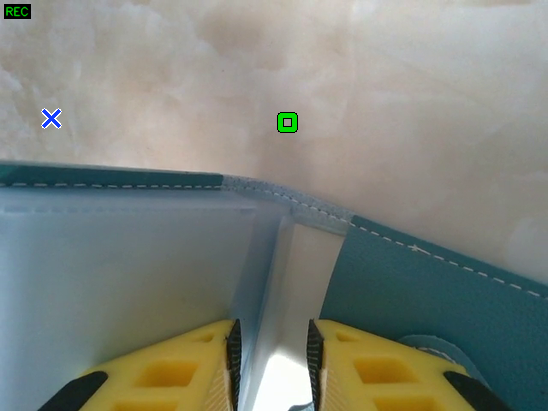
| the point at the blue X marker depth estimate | 14.9 cm |
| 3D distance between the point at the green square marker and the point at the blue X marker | 11.7 cm |
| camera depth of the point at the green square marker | 9.6 cm |
